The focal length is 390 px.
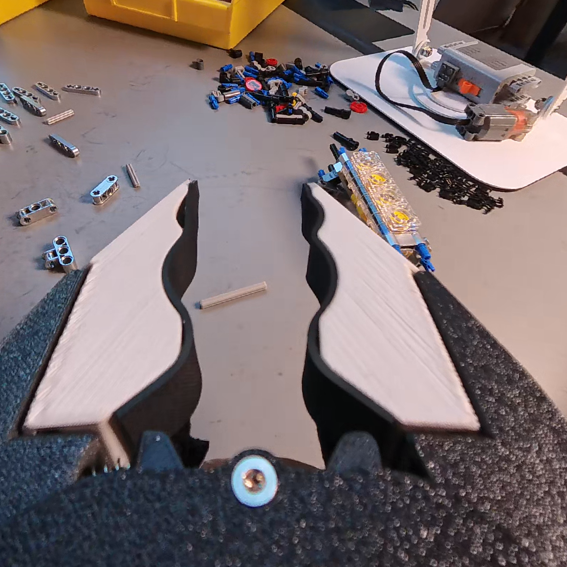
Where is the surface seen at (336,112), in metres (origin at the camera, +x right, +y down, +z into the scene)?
(0.047, -0.159, 0.343)

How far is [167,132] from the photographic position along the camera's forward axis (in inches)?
11.88

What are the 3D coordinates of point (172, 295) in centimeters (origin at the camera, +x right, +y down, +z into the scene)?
(-2.6, 0.2, 9.0)

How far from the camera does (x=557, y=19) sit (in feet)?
5.175

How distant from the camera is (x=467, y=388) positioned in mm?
74

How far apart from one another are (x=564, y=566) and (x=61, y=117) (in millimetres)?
361

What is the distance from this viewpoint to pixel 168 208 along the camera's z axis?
113 mm

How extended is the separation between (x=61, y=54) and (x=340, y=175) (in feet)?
1.039

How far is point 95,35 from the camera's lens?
38.2 cm

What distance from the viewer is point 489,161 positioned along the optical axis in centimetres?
32.6

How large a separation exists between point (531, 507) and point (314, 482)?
0.030 m

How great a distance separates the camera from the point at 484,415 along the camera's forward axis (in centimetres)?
7.0

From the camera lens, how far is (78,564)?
48 mm

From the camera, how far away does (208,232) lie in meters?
0.248

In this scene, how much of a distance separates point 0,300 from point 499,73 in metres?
0.413

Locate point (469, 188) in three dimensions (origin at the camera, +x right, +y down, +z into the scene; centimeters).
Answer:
(14.2, -7.7, 30.7)
